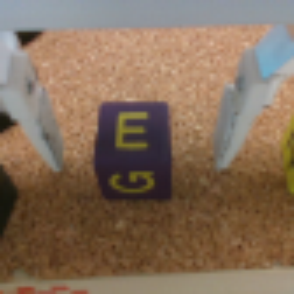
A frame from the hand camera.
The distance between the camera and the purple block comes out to 16.2 cm.
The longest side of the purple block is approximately 4.6 cm.
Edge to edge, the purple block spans 3.2 cm.
